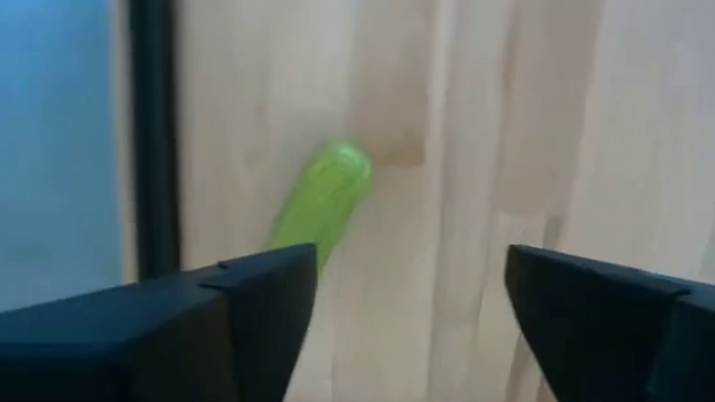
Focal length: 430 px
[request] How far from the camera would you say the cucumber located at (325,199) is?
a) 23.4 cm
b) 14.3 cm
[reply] a
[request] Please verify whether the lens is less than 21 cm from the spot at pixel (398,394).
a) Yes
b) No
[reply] b
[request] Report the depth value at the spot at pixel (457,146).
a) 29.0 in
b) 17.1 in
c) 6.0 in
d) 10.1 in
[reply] d
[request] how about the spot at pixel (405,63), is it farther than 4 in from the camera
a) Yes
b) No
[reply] a
